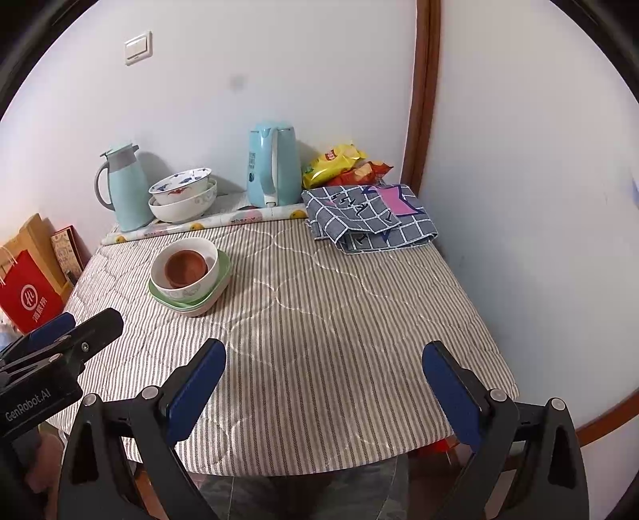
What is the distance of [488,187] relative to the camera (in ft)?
1.433

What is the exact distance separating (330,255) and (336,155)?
0.997 ft

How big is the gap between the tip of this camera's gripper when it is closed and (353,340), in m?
0.228

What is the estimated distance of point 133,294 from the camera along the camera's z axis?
1.258 ft

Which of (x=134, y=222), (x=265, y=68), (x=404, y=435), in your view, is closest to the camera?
(x=404, y=435)

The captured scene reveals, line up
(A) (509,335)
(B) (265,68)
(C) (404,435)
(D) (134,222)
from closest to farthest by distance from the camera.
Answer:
(C) (404,435) → (A) (509,335) → (B) (265,68) → (D) (134,222)

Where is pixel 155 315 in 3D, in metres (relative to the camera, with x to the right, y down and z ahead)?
(-0.297, 0.075, 0.356)

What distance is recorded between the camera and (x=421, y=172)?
2.284ft

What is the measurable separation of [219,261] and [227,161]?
1.263 ft

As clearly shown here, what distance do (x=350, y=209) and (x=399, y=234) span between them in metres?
0.119

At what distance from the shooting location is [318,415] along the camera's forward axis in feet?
0.876

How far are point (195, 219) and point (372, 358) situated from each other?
1.675 ft

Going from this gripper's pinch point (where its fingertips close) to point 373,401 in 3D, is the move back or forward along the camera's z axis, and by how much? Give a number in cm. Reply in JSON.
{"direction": "forward", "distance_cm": 15.1}

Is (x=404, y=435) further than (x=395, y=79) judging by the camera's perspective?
No

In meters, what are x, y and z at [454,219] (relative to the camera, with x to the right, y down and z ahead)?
(0.350, -0.144, 0.588)

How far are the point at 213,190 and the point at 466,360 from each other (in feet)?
2.107

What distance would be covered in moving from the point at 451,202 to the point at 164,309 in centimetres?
71.5

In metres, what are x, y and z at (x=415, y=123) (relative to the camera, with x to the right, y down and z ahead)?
(0.273, -0.446, 0.602)

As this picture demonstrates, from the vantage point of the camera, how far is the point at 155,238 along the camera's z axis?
1.678 feet

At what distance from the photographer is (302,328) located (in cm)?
35.7

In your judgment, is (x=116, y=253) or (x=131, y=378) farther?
(x=116, y=253)

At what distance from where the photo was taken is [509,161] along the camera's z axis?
0.354 metres

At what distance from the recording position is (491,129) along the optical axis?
1.232ft

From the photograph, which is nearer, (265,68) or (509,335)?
(509,335)

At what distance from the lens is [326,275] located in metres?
0.439

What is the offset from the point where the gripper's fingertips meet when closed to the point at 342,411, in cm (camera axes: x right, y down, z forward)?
(2.1, 13.5, 14.2)

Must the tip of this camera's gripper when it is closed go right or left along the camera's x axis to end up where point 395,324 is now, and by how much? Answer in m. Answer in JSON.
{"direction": "right", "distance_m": 0.110}
